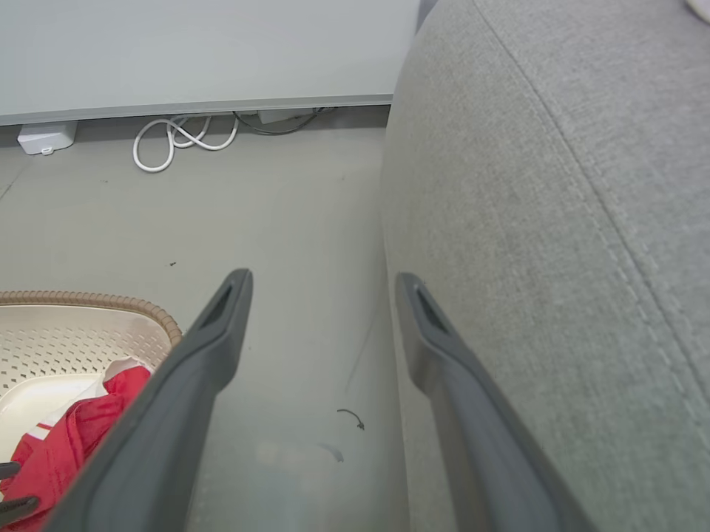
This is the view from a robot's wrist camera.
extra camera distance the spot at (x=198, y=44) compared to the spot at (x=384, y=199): 0.151m.
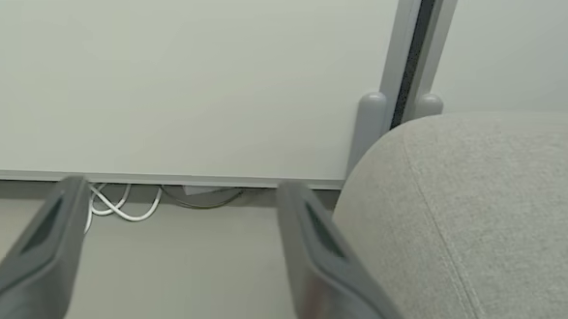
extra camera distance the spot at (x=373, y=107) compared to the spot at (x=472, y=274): 0.447m.
